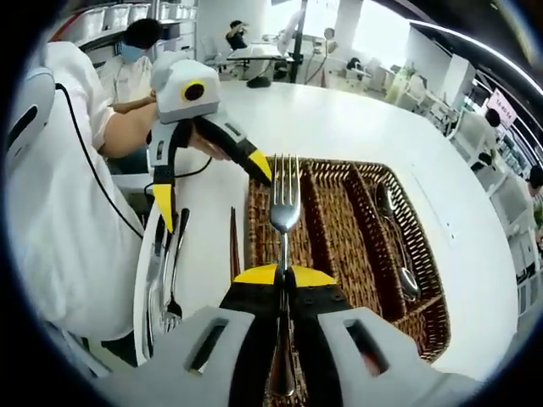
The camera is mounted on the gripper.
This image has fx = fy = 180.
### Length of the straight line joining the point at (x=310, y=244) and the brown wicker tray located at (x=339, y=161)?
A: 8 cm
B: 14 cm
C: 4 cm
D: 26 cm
B: 14 cm

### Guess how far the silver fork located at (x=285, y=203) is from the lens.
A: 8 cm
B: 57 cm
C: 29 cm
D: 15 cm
D: 15 cm

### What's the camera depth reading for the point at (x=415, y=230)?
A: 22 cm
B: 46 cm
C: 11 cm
A: 22 cm

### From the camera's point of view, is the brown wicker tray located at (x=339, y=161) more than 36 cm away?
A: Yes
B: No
B: No

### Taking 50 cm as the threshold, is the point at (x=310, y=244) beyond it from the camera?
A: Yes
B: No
B: No

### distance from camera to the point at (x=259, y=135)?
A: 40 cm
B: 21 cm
A: 40 cm

